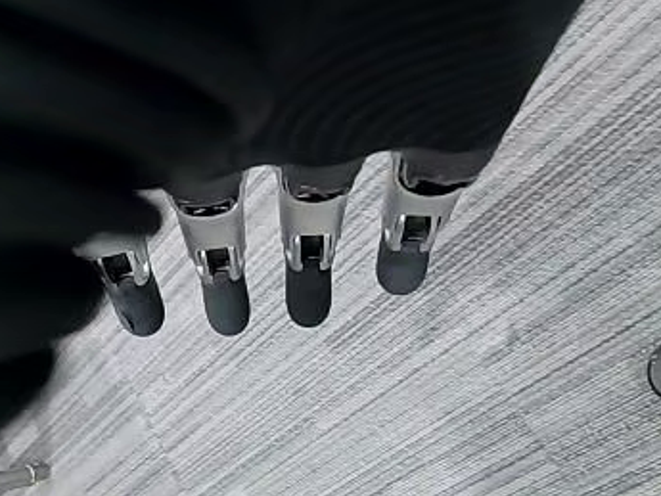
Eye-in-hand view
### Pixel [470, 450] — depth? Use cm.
Estimated at 60.5 centimeters.

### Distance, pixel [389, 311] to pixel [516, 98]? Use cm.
Close to 56.5 centimeters.

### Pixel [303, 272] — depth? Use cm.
About 17.8 centimeters.

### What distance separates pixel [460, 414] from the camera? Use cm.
Close to 61.1 centimeters.

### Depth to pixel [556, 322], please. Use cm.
That's 58.2 centimeters.

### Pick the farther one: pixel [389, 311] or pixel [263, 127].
Pixel [389, 311] is the more distant one.

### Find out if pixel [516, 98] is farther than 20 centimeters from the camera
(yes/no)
no

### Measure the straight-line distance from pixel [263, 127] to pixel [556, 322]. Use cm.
Somewhere around 55.9 centimeters.

